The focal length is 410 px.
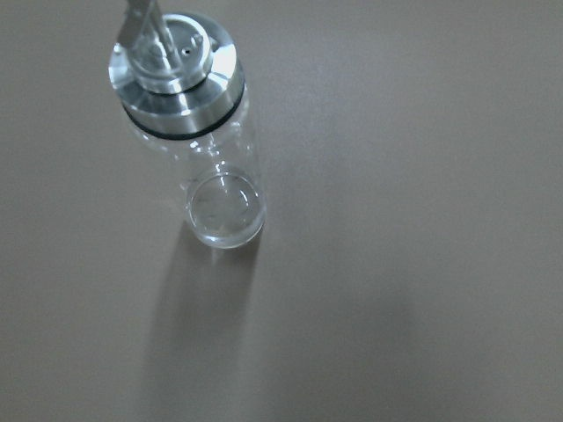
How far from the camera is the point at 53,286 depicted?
0.29 meters

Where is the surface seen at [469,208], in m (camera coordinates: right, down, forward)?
(0.145, -0.001, 0.315)

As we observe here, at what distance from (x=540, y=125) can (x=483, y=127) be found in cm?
4.9

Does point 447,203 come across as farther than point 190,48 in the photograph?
Yes

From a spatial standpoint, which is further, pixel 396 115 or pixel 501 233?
pixel 396 115

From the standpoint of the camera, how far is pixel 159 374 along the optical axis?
10.72 inches

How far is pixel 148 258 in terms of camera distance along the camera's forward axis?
29.9 centimetres

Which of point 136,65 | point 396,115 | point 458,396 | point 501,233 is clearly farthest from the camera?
point 396,115

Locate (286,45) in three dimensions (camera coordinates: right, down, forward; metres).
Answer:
(0.003, -0.148, 0.366)

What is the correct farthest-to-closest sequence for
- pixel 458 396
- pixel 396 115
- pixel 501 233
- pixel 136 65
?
1. pixel 396 115
2. pixel 501 233
3. pixel 458 396
4. pixel 136 65

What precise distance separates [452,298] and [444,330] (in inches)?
0.93

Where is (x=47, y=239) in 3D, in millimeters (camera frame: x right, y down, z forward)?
(-175, 22, 303)

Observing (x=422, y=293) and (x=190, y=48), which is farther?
(x=422, y=293)

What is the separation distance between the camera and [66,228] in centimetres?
30.6

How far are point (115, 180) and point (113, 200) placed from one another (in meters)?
0.02

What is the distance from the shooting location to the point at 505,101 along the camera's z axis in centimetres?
34.9

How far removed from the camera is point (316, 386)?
27.1 centimetres

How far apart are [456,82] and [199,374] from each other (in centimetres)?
31.4

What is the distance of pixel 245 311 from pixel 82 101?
0.23 m

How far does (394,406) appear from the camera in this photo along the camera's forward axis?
0.877ft

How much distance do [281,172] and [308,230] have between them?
2.05 inches

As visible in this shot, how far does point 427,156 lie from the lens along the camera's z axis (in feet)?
1.08

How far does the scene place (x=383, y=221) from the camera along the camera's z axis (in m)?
0.31
